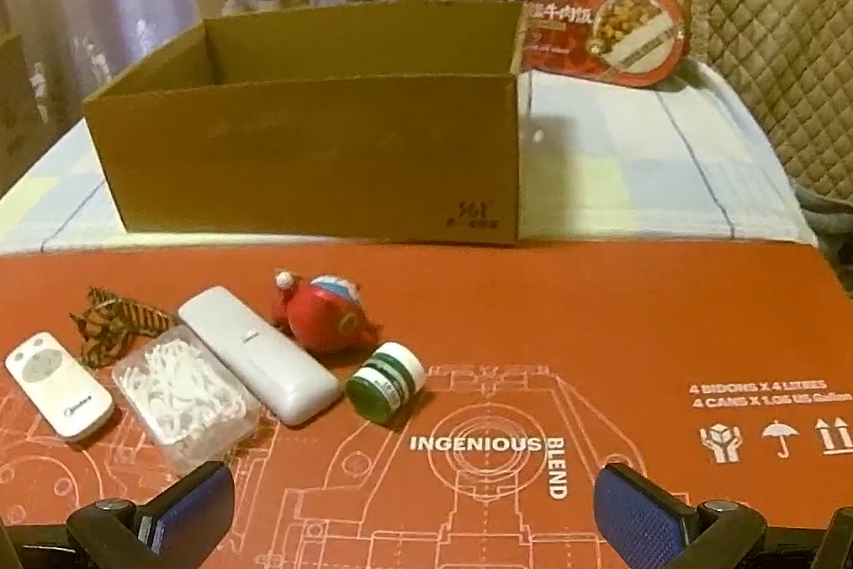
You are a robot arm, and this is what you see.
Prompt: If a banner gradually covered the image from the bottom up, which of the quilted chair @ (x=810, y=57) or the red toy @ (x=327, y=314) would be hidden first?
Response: The red toy

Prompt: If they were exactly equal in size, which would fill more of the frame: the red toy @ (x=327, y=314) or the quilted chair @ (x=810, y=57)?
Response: The red toy

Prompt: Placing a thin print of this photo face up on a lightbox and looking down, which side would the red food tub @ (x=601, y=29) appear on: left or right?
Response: Right

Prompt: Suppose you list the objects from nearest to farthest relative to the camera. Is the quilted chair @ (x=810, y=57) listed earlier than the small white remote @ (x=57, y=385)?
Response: No

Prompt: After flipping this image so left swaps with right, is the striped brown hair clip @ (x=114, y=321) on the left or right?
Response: Right

